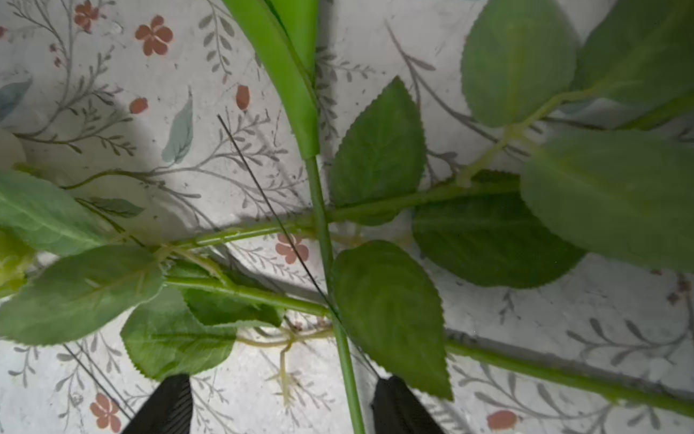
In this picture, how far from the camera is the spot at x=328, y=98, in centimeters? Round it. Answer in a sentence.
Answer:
The spot at x=328, y=98 appears at a camera distance of 14cm.
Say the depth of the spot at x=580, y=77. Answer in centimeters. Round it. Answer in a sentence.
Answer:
The depth of the spot at x=580, y=77 is 13cm.
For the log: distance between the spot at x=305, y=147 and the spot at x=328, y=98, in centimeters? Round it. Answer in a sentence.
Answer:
In the real scene, the spot at x=305, y=147 and the spot at x=328, y=98 are separated by 2cm, point to point.
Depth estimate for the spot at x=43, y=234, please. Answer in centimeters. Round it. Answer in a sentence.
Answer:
The scene depth at the spot at x=43, y=234 is 12cm.
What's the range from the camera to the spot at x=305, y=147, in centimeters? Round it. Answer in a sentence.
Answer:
The distance between the lens and the spot at x=305, y=147 is 14cm.
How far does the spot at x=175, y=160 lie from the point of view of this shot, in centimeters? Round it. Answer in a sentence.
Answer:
The scene depth at the spot at x=175, y=160 is 15cm.
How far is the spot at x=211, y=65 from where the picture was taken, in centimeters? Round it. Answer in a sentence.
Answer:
Seen from the camera, the spot at x=211, y=65 lies at a depth of 14cm.
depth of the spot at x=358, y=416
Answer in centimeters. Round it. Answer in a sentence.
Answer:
From the look of it, the spot at x=358, y=416 is 16cm from the camera.
